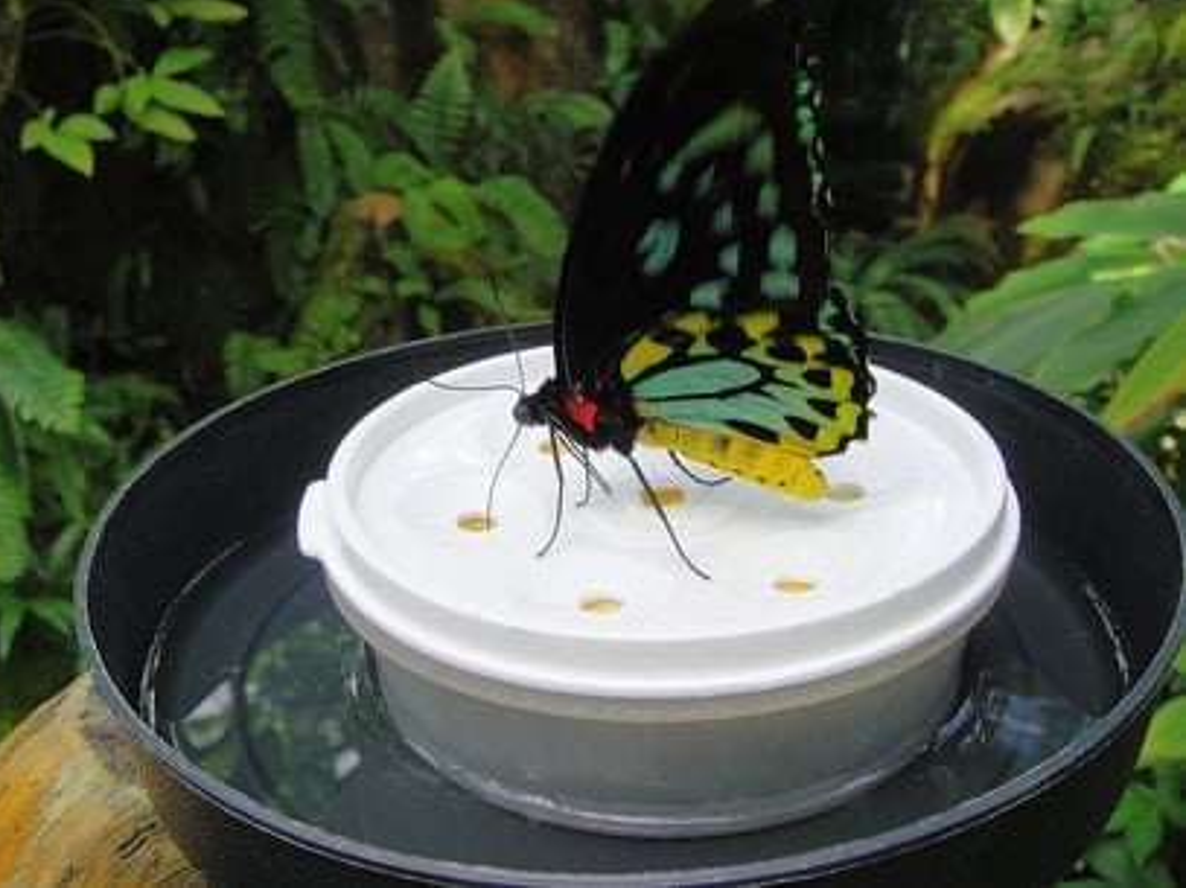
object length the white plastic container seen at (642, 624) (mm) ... 143
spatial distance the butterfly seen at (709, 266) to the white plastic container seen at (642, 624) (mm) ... 90
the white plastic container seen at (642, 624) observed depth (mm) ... 478
